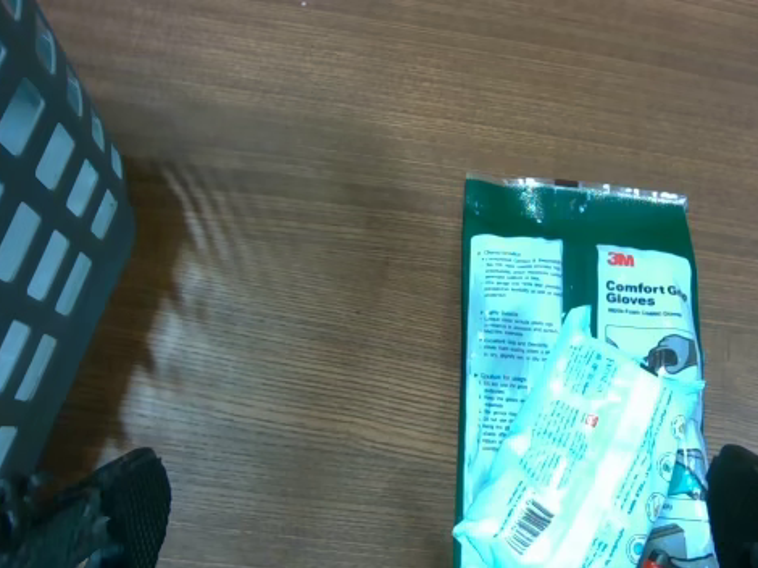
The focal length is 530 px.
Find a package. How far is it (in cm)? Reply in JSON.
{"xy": [566, 502], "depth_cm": 22.4}
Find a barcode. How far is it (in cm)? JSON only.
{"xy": [534, 518], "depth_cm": 22.4}
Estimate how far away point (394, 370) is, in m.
0.274
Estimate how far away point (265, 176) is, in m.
0.302
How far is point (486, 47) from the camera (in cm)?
35.2
